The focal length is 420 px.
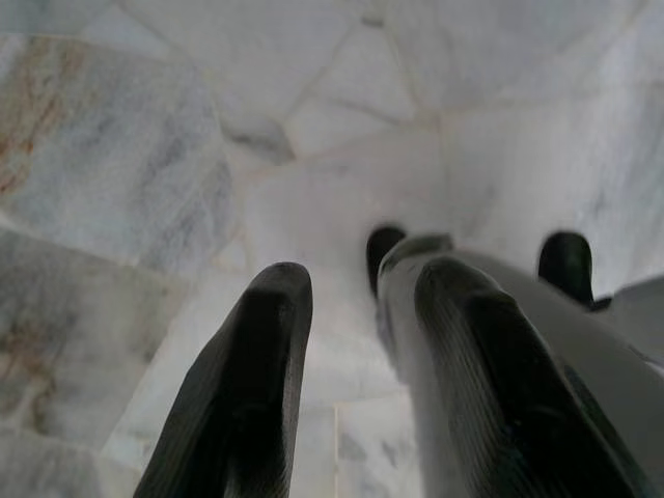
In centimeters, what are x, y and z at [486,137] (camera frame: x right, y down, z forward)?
(22.5, -16.4, 62.4)

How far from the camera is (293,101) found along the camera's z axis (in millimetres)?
638

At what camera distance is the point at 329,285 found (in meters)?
0.66

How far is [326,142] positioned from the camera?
2.097 feet

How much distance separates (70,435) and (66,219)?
1.207ft

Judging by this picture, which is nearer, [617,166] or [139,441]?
[617,166]

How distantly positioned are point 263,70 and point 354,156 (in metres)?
0.19

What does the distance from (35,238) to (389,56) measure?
2.092ft

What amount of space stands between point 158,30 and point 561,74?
61.3cm

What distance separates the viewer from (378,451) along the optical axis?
0.67 metres

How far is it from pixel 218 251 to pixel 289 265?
0.60m

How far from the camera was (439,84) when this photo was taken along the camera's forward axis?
62.3 cm

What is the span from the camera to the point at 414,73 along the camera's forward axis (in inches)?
24.57

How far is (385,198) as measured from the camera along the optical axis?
639 millimetres

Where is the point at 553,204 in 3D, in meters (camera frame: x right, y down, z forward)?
(0.327, -0.064, 0.625)

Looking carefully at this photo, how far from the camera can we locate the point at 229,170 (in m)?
0.65

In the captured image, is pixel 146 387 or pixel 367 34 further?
pixel 146 387

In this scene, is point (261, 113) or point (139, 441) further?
point (139, 441)

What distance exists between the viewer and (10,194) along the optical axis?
689 millimetres

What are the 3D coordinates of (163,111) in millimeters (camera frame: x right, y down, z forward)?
(-267, -213, 656)

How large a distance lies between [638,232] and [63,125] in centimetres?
90.6
